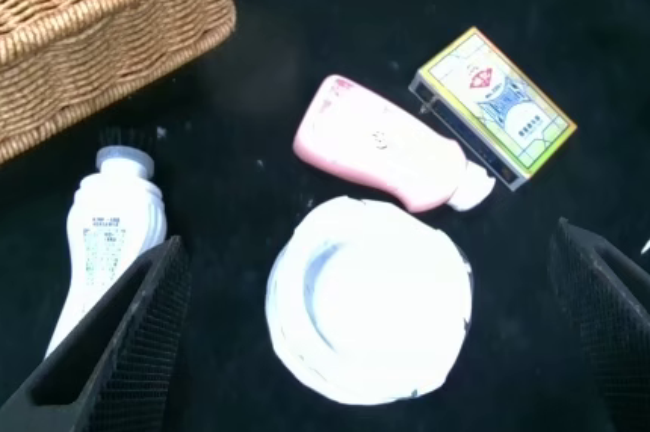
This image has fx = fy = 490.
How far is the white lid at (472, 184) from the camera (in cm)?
29.2
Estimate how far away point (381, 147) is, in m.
0.267
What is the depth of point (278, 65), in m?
0.299
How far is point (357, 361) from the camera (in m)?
0.228
